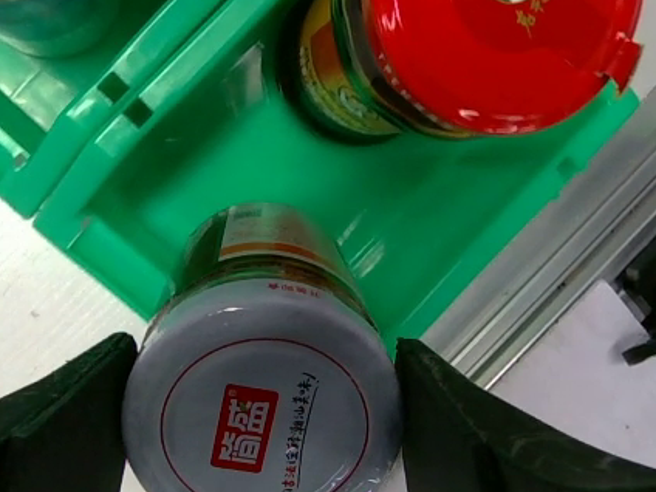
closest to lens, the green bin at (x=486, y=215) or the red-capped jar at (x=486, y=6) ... the red-capped jar
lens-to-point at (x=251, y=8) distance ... 181 mm
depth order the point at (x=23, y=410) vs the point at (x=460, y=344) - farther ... the point at (x=460, y=344)
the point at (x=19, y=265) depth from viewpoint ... 245 mm
